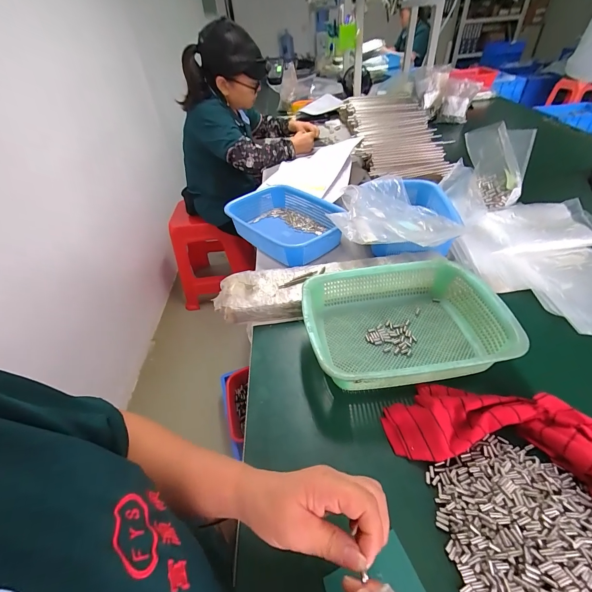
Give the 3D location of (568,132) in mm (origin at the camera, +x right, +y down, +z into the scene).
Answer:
(1070, -643, 1218)

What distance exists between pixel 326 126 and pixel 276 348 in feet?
4.125

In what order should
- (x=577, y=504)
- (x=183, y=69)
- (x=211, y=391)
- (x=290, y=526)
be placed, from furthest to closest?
(x=211, y=391)
(x=183, y=69)
(x=577, y=504)
(x=290, y=526)

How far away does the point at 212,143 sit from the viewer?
1090mm

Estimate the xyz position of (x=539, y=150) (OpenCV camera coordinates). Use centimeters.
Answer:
(101.3, -60.8, 129.3)

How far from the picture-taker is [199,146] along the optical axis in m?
1.075

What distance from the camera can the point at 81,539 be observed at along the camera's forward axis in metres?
0.172

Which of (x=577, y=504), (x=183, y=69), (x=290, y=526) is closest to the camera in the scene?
(x=290, y=526)

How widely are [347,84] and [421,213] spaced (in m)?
1.185

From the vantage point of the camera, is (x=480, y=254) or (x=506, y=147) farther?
(x=506, y=147)

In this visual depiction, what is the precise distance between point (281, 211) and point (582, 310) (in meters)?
0.676

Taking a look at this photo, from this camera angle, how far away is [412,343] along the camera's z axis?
52.1 centimetres

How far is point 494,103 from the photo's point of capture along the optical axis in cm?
150.0

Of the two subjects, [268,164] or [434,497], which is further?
[268,164]

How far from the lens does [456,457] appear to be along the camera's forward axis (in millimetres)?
386

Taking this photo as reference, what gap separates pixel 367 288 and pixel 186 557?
0.452 m

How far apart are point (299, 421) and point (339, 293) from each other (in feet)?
0.772

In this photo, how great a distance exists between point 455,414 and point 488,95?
1.779 m

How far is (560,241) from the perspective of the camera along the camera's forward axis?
0.682m

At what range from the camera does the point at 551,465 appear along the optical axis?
37.1 centimetres

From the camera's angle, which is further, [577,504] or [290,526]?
[577,504]

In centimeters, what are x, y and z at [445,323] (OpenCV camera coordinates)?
(26.1, 4.7, 54.2)

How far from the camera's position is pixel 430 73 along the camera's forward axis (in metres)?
1.322
